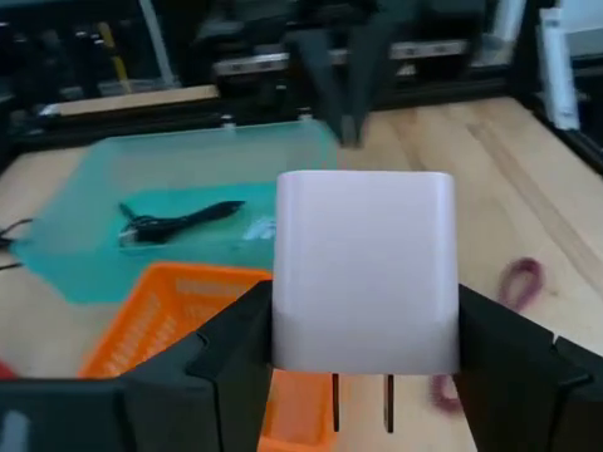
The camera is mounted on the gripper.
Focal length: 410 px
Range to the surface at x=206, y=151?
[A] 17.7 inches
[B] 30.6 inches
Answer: A
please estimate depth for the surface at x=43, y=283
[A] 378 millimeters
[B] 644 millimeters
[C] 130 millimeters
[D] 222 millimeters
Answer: A
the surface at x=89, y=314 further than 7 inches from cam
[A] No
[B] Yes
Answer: B
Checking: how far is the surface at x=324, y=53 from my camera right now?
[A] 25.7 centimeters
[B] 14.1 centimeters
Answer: A
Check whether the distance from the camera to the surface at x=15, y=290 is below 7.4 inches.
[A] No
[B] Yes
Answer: A
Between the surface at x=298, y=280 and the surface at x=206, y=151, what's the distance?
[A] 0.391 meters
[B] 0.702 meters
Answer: A
